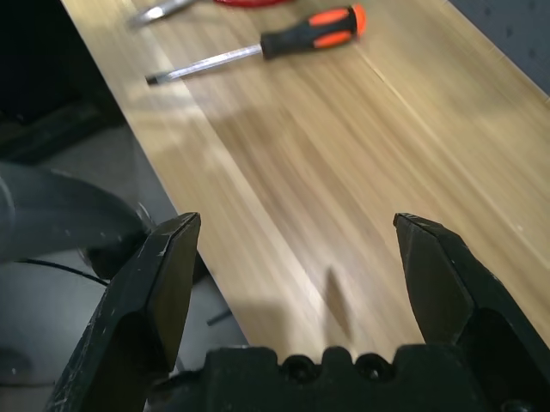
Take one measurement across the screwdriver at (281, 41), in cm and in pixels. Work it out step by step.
Actual size ~ 18.4 cm
Edge pixels: (147, 80), (366, 18)
Apparent size = sqrt((366 - 147)**2 + (80 - 18)**2) = 228 px
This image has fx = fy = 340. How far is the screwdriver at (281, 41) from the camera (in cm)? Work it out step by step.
Depth = focal length * actual size / apparent size = 340 * 18.4 / 228 = 27.4 cm
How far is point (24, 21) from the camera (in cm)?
71.6
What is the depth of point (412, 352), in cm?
6.3
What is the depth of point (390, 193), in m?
0.235
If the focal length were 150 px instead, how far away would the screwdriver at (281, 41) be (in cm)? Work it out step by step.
Depth = focal length * actual size / apparent size = 150 * 18.4 / 228 = 12.1 cm
